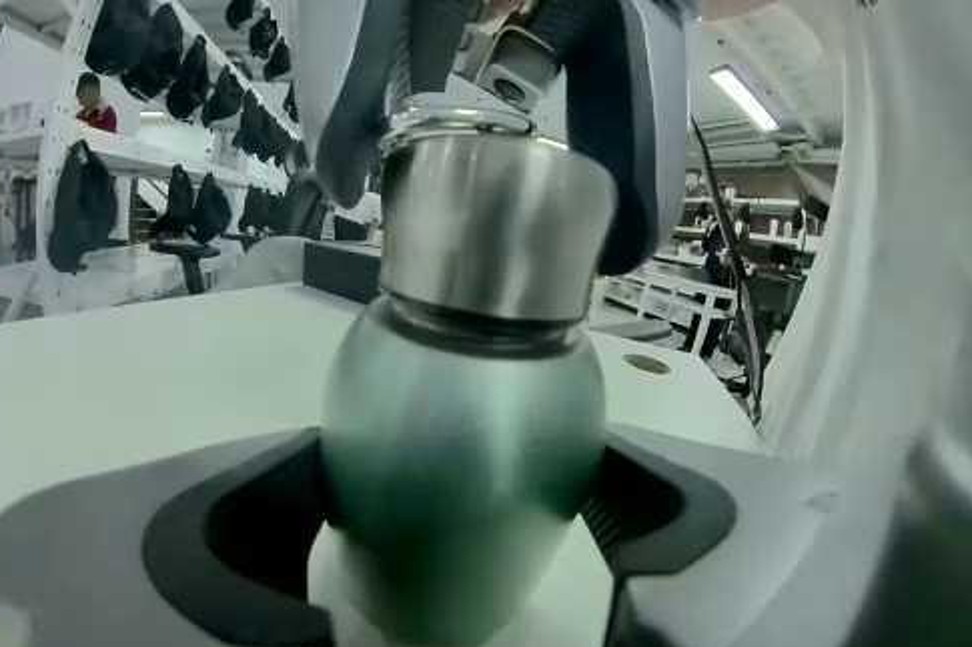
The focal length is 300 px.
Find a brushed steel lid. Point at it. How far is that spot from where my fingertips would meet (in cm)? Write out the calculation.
Where the fingertips would meet: pixel (474, 420), depth: about 11.0 cm
Brushed steel lid: pixel (498, 223), depth: about 6.2 cm
Forward = object depth - fingertip depth = 6.2 - 11.0 = -4.8 cm
Right of the fingertips: about 0.1 cm
Down from the fingertips: about -6.5 cm
Straight-line distance = sqrt(forward^2 + right^2 + down^2) = sqrt((-4.8)^2 + 0.1^2 + (-6.5)^2) = 8.1 cm
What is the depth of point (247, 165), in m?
1.34
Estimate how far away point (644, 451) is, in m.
0.07
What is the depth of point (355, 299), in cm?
41.9
